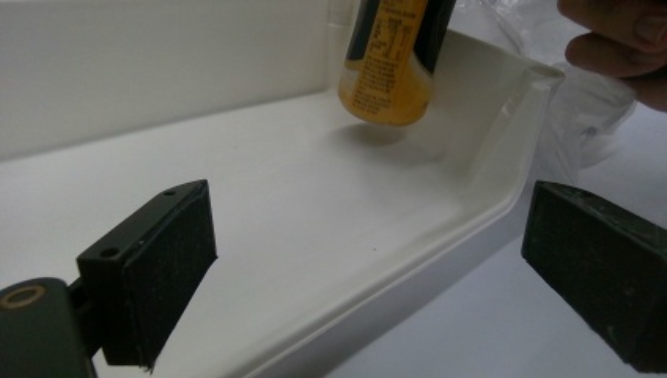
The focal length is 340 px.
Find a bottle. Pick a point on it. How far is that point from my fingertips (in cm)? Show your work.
Where the fingertips would meet: at (362, 211), depth ≈ 11.4 cm
Bottle: at (386, 87), depth ≈ 20.6 cm
Ahead = object depth - fingertip depth = 20.6 - 11.4 = 9.2 cm
Right of the fingertips ≈ 2.2 cm
Down from the fingertips ≈ -6.9 cm
Straight-line distance = √(ahead² + right² + down²) = √(9.2² + 2.2² + (-6.9)²) = 11.7 cm
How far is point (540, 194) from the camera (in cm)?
8.8
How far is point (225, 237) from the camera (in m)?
0.179
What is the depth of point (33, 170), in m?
0.194
